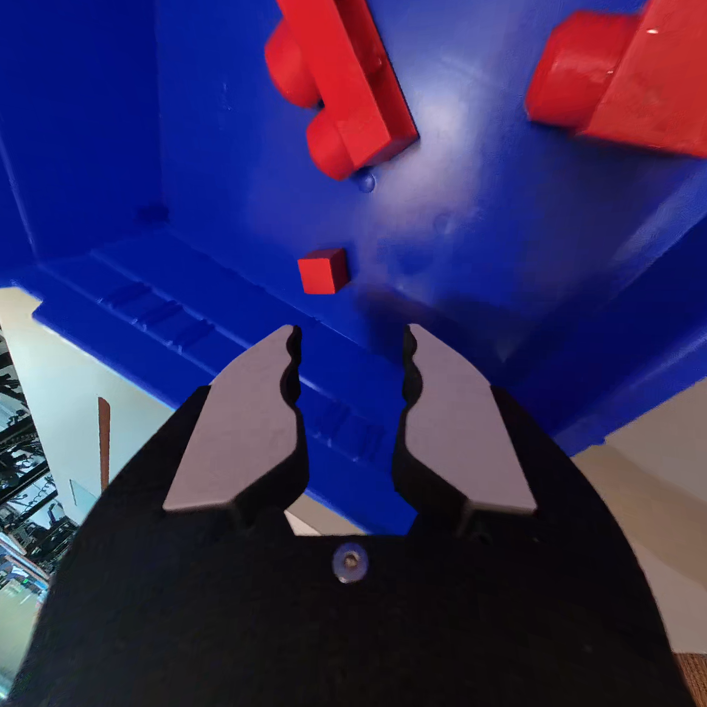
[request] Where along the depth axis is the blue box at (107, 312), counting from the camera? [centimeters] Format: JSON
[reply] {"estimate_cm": 16.4}
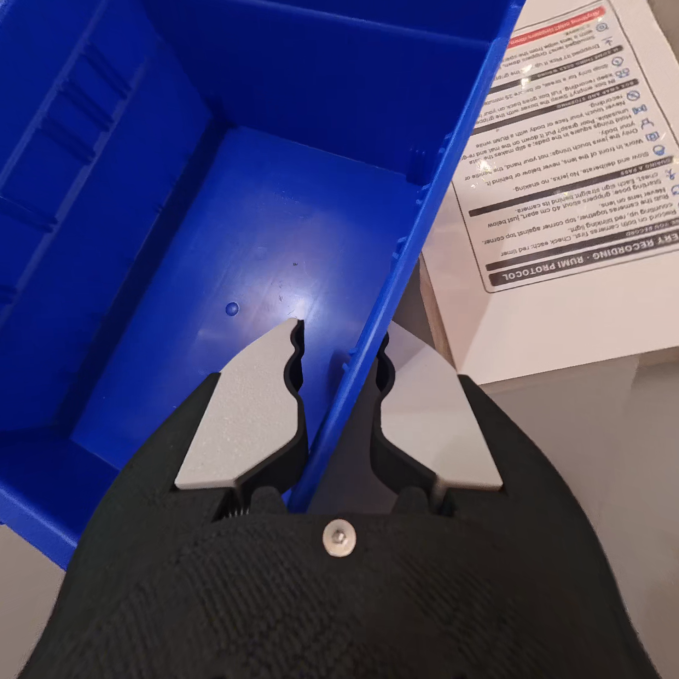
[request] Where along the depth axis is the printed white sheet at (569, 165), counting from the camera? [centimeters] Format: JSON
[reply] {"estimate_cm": 17.8}
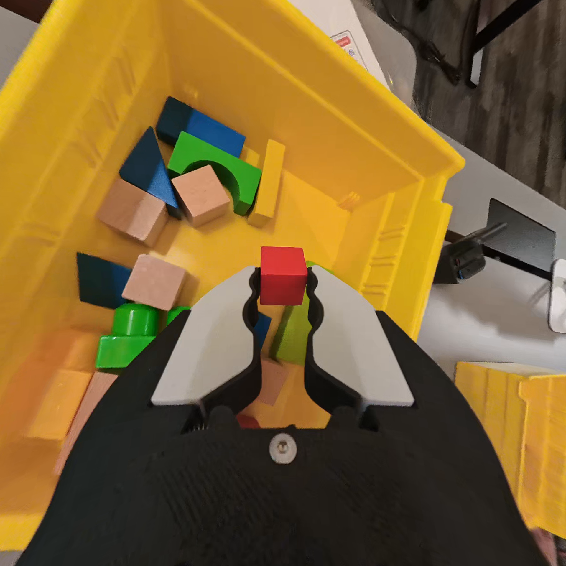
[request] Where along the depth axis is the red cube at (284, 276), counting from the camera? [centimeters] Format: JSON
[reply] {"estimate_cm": 12.2}
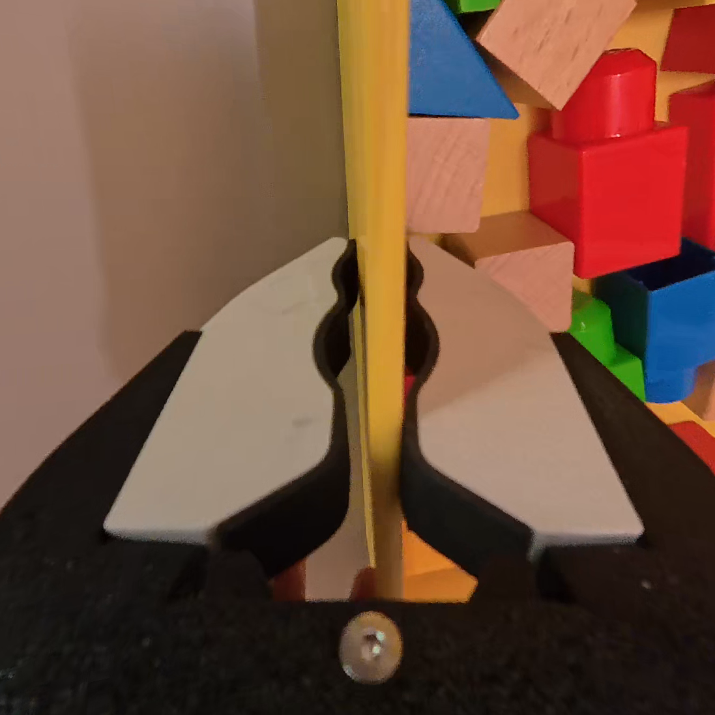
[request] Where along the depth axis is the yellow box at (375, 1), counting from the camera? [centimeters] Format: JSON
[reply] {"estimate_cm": 5.8}
